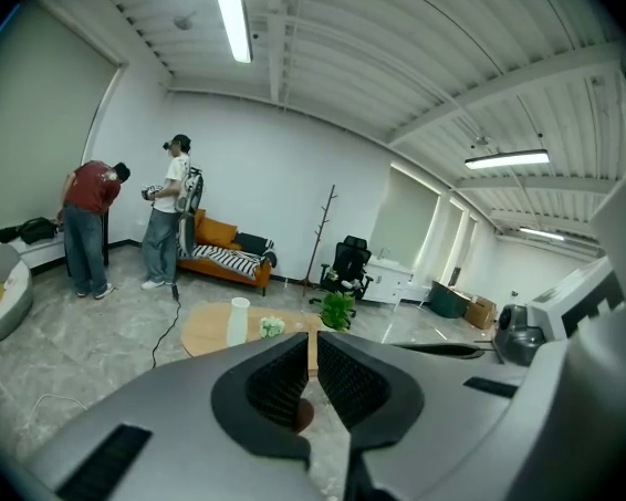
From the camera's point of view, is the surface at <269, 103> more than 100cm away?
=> yes
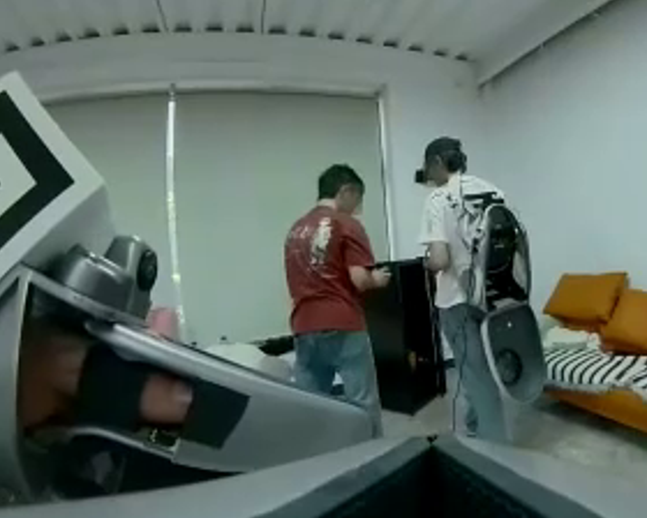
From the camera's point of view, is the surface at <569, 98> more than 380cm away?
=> no
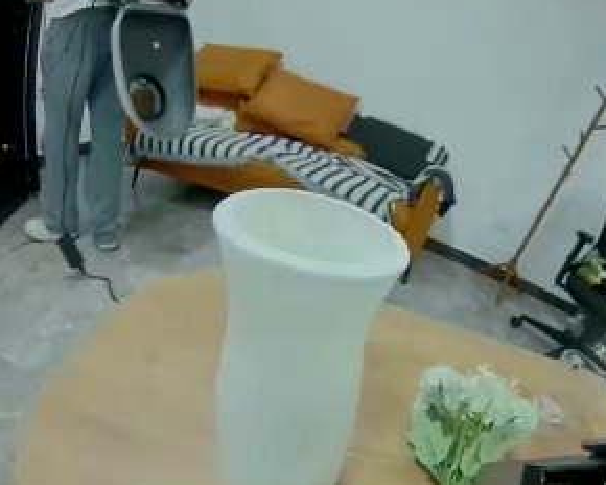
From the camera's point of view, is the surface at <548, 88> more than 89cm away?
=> yes
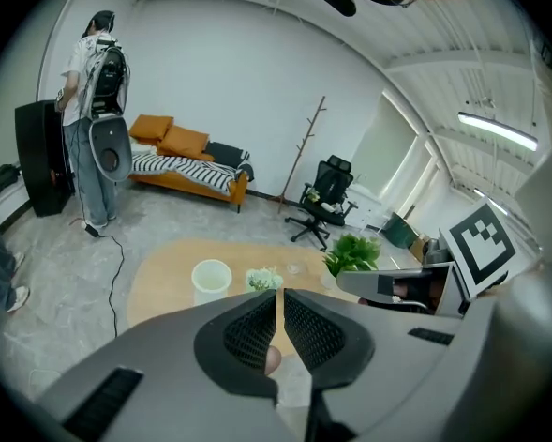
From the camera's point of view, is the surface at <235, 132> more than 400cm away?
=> no
